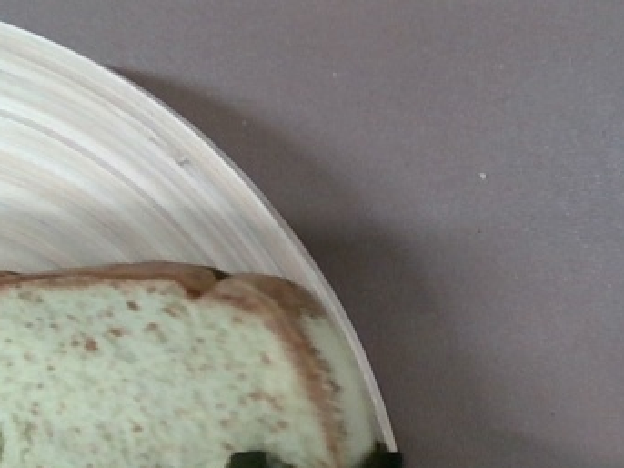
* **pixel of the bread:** (102, 414)
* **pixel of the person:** Person not found
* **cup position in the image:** Not in view
